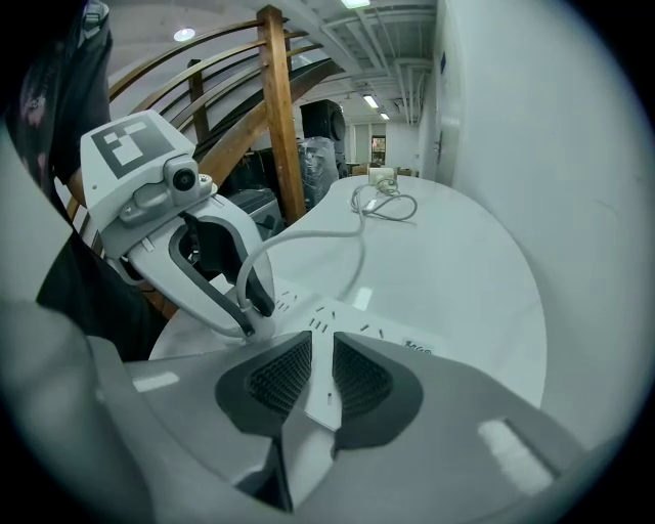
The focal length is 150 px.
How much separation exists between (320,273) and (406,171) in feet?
15.613

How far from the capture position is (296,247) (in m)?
0.277

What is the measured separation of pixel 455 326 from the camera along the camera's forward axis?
125 millimetres

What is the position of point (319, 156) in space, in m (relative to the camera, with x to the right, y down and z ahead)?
(-0.054, -1.092, 1.494)

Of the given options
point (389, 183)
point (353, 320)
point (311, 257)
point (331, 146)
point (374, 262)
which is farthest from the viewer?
point (331, 146)

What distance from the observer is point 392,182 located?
0.504 m

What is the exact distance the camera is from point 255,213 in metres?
1.117

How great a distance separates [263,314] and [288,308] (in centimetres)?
3.2

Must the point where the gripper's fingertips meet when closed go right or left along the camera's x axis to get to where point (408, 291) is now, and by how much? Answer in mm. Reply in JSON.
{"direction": "right", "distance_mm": 109}

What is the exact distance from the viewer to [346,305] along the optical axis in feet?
0.446

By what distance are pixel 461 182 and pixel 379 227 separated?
713 mm

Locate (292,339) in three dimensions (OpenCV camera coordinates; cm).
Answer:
(-2.2, 5.5, 9.5)

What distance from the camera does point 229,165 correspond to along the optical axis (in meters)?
0.866

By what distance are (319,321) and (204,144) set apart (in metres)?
2.873

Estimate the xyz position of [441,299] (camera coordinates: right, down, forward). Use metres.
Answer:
(0.138, 0.050, 0.155)

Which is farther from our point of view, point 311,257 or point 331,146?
point 331,146

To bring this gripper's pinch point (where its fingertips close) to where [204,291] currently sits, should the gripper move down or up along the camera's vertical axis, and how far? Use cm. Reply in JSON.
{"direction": "up", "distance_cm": 3.1}

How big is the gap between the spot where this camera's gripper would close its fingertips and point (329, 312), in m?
0.028

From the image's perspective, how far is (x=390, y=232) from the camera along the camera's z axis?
0.284 meters

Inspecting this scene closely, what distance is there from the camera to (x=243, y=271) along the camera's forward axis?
0.313 feet

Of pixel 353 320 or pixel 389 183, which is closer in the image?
pixel 353 320

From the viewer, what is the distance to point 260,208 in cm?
114.7

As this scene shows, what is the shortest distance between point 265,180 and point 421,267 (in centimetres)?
187.2

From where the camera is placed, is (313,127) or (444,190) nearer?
(444,190)

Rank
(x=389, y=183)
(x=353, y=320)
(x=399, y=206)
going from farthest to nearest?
(x=389, y=183)
(x=399, y=206)
(x=353, y=320)

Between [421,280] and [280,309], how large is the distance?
6.83 inches

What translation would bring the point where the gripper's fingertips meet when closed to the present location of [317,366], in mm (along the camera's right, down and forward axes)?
(1, 35, 2)
